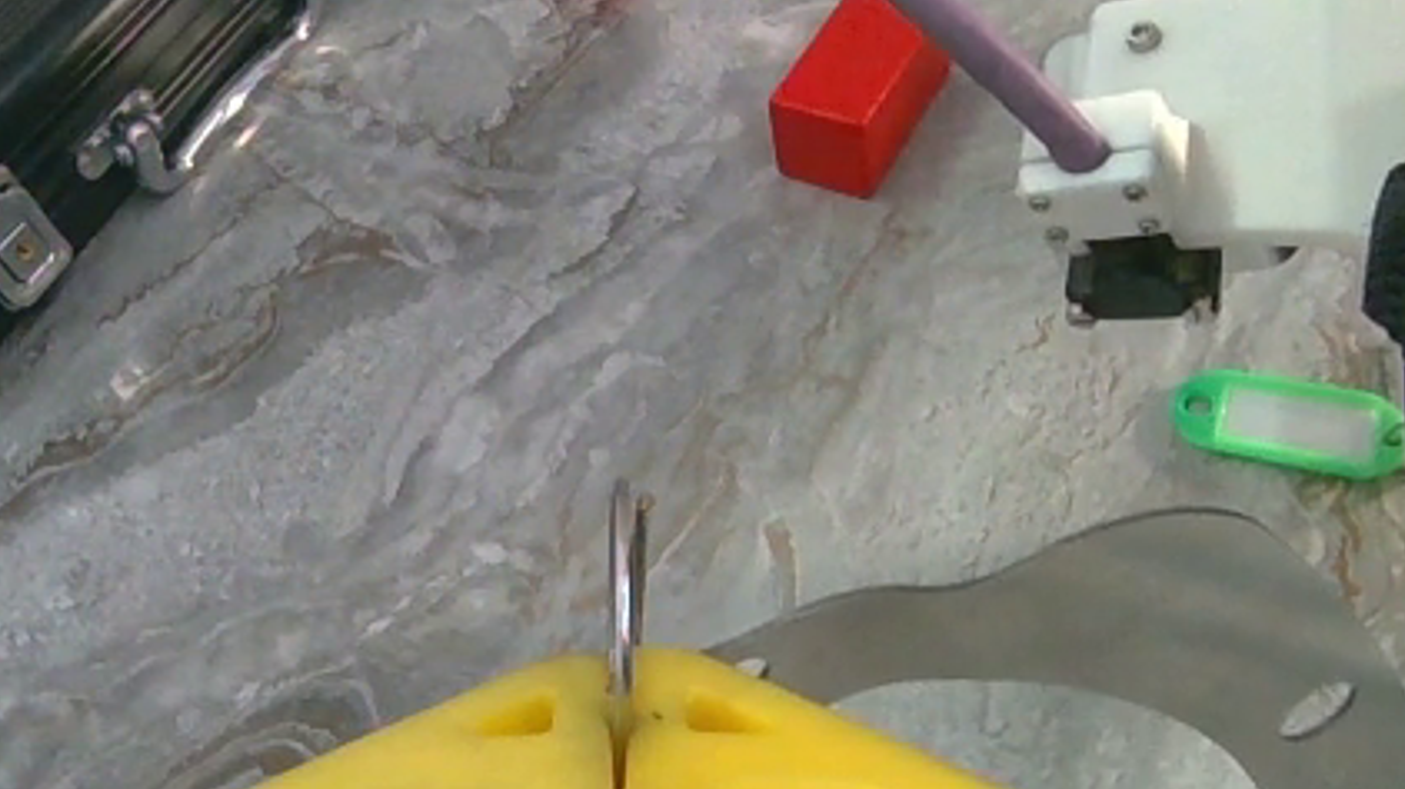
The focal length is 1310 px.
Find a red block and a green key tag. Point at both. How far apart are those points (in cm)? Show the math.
Red block: at (867, 78), depth ≈ 36.1 cm
Green key tag: at (1283, 421), depth ≈ 29.3 cm
Offset across the image ≈ 11.7 cm
Depth offset = 36.1 − 29.3 = 6.8 cm
Distance = √(offset across the image² + depth offset²) = √(11.7² + 6.8²) = 13.5 cm
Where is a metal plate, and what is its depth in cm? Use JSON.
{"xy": [1200, 627], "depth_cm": 26.8}
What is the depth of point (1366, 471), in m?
0.28
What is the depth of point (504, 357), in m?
0.36
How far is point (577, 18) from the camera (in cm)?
45.5
